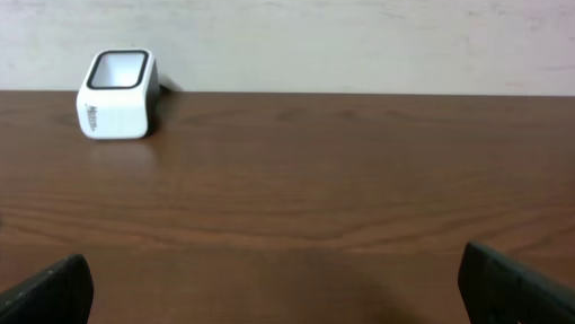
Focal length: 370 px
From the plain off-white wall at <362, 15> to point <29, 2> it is 50.6 cm.
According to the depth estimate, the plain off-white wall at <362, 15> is 54.7 cm from the camera.
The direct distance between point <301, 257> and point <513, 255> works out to 18.1 cm.
